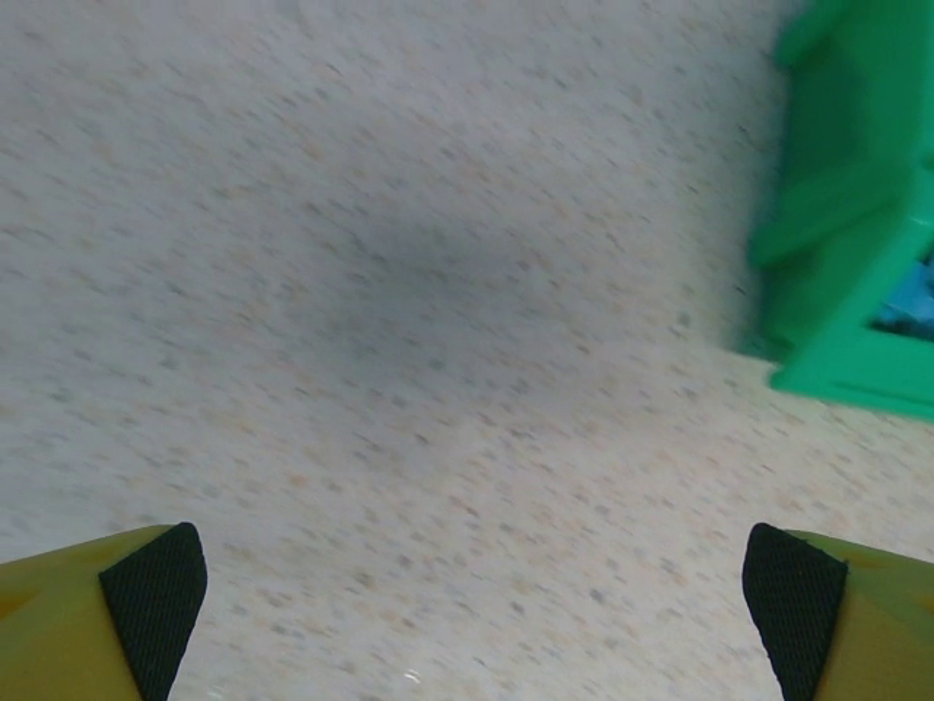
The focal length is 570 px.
Work out how much the end effector should move sideways and vertically to point at the green bin at column 854, row 219.
Answer:
right: 0.111 m / up: 0.032 m
how much further forward from fingertips to the green bin at column 854, row 219
Answer:
~0.100 m
